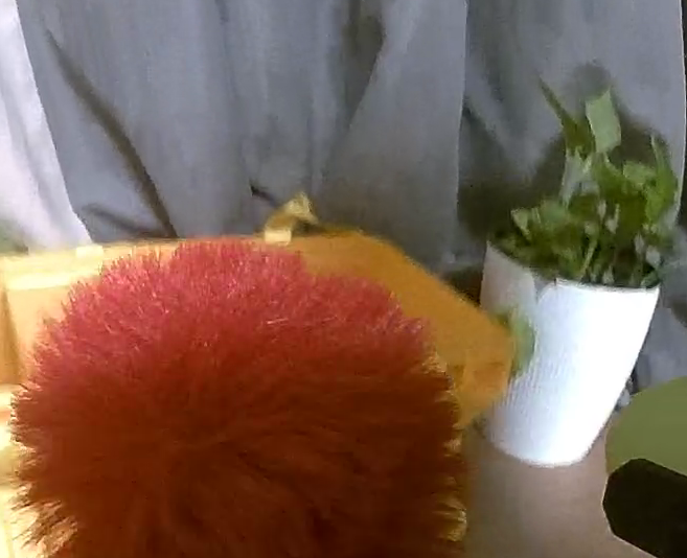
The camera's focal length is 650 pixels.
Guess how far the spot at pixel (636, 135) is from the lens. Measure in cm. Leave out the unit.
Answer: 49.6
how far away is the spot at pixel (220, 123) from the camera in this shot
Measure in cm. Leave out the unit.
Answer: 44.4
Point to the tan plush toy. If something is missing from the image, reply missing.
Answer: missing
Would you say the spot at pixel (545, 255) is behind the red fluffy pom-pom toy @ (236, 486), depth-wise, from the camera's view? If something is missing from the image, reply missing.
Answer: Yes
